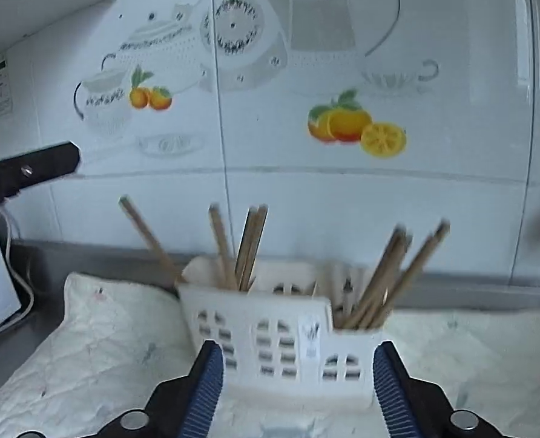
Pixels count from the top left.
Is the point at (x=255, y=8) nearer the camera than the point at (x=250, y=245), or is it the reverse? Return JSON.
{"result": "point at (x=250, y=245)"}

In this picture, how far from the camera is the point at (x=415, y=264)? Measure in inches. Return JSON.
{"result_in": 9}

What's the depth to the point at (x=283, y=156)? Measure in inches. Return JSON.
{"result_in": 16}

